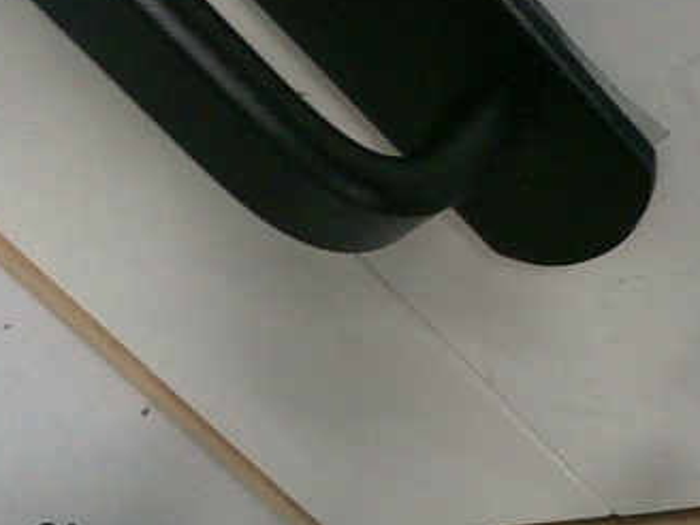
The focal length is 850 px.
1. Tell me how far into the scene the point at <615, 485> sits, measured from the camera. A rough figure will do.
146 mm
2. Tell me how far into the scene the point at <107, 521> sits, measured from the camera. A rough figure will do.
221 mm
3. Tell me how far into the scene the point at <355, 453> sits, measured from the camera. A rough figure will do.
191 mm
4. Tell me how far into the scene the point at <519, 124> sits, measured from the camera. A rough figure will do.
98 mm
